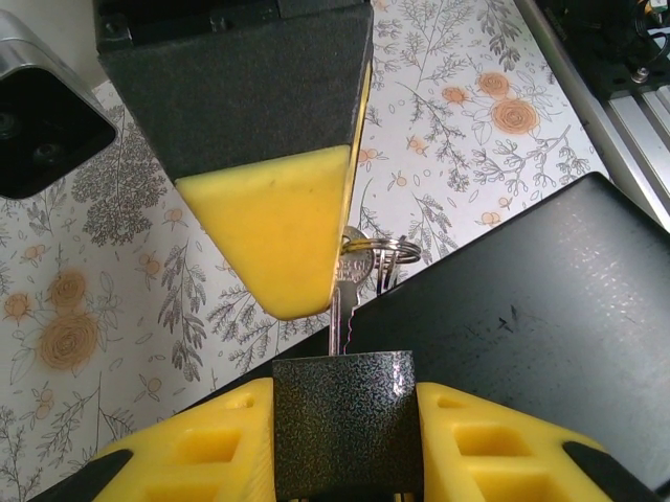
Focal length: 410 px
Which is at less depth: the spot at 64,426 or the spot at 42,248?
(a) the spot at 64,426
(b) the spot at 42,248

a

Distance of the spot at 32,401 from the lens?
(a) 50.4 in
(b) 5.1 in
(c) 23.5 in
(d) 11.0 in

d

Which is farther away in this picture, the spot at 269,481 or the spot at 199,314?
(a) the spot at 269,481
(b) the spot at 199,314

b

Now find how far the spot at 176,268 is from the spot at 269,481.
(a) 2.4 in
(b) 5.1 in
(c) 10.6 in

c

